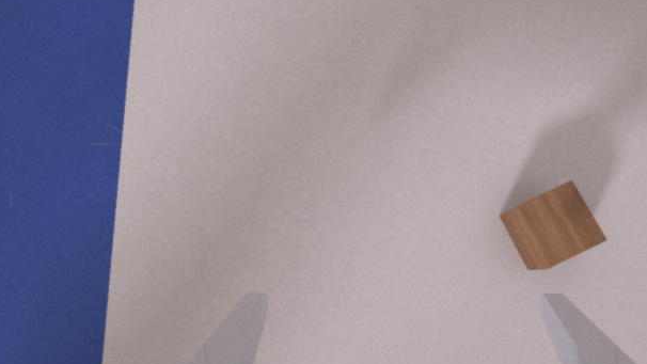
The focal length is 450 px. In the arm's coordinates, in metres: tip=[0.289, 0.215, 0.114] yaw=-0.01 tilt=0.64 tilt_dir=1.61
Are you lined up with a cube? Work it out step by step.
Cube: pixel (552, 227)
Going straight down, the gripper lands at: (400, 295)
Error right in the picture ~ 0.061 m
Error up in the picture ~ 0.027 m
Picture right, in the arm's axes = (cos(yaw), sin(yaw)) = (cos(-0.01), sin(-0.01)) = (1.000, -0.010)
Picture up, in the arm's axes = (-sin(yaw), cos(yaw)) = (0.010, 1.000)
Move = error right * picture right + error up * picture up = 0.061 * (1.000, -0.010) + 0.027 * (0.010, 1.000) = (0.061, 0.026) m
New position = tip + move = (0.289, 0.215) + (0.061, 0.026) = (0.350, 0.241) m
Distance to move = sqrt(0.061**2 + 0.026**2) = 0.066 m
Lined up (within 0.02 m)? 0.066 >= 0.02, so no
